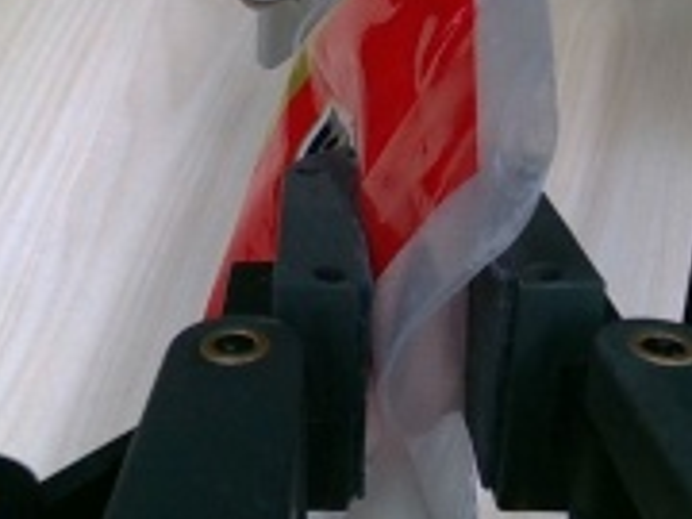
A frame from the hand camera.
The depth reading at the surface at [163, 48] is 15.3 inches.
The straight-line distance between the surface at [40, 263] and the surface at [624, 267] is 9.9 inches.
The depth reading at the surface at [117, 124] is 14.7 inches.
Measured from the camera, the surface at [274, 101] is 15.0 inches away.
